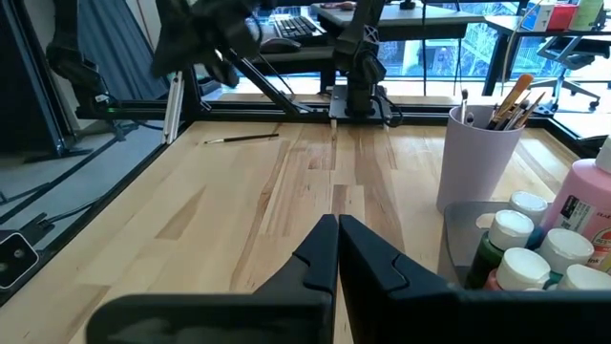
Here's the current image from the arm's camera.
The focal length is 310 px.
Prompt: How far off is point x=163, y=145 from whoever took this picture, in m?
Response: Depth: 0.58m.

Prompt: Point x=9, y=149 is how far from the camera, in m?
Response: Point x=9, y=149 sits about 2.32m away.

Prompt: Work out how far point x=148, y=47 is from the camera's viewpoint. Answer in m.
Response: Somewhere near 2.91m.

